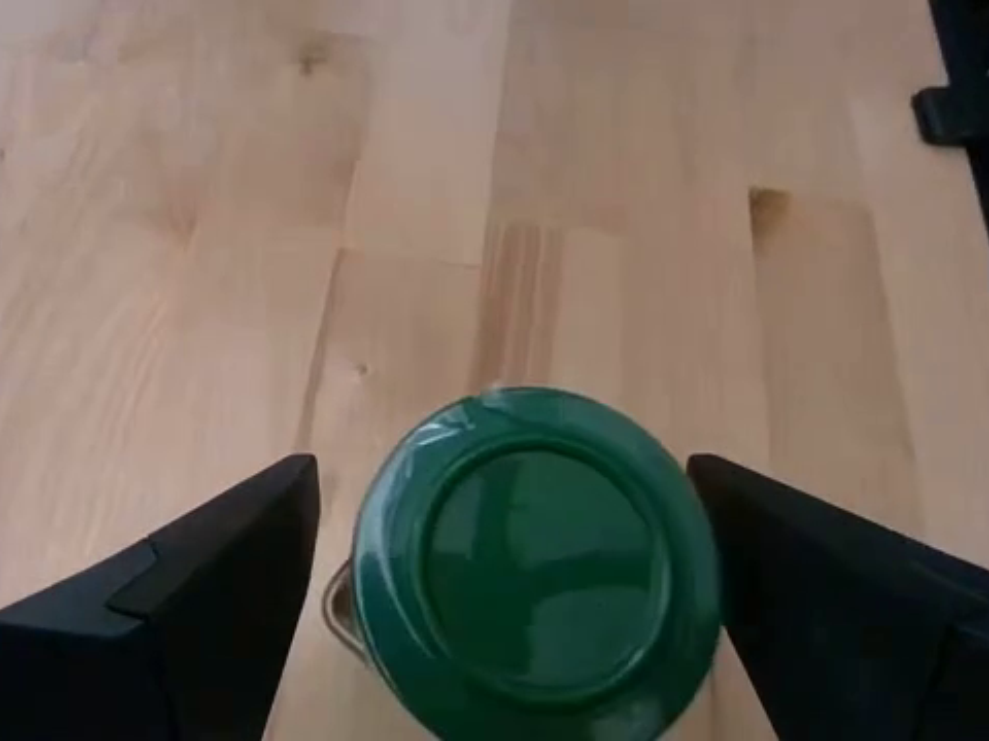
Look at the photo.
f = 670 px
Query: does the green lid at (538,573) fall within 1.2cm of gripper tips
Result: no
